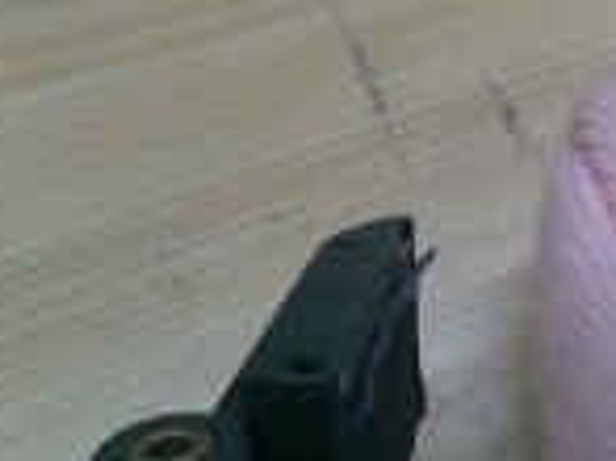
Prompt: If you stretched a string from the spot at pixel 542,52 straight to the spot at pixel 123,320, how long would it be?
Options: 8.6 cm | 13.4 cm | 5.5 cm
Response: 8.6 cm

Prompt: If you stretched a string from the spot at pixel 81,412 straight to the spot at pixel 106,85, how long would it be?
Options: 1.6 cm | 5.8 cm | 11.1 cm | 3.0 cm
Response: 5.8 cm

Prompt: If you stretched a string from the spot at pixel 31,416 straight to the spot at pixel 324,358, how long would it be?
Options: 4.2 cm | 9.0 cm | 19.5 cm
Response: 9.0 cm

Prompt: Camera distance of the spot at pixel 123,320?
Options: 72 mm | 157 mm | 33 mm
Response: 157 mm

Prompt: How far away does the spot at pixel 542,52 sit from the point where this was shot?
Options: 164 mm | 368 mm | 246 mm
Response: 164 mm

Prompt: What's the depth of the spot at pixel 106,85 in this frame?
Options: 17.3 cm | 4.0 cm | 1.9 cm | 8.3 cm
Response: 17.3 cm

